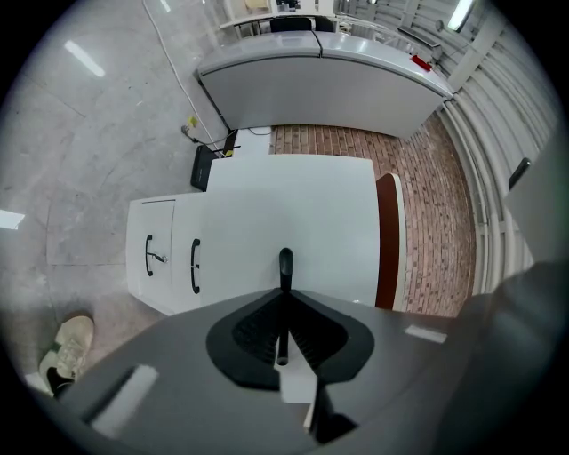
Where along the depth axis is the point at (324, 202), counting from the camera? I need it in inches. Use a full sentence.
Seen from the camera, the point at (324, 202) lies at a depth of 4.7 in.
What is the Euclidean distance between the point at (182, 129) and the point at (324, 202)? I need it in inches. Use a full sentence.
The point at (182, 129) and the point at (324, 202) sit about 33.0 in from each other.
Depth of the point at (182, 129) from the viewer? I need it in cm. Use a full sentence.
The point at (182, 129) appears at a camera distance of 50.5 cm.
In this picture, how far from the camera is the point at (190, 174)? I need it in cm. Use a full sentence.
Relative to the camera, the point at (190, 174) sits at a depth of 62.9 cm.
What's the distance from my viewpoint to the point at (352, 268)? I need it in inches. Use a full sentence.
From where the picture was taken, the point at (352, 268) is about 4.3 in away.
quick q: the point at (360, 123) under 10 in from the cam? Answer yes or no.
no
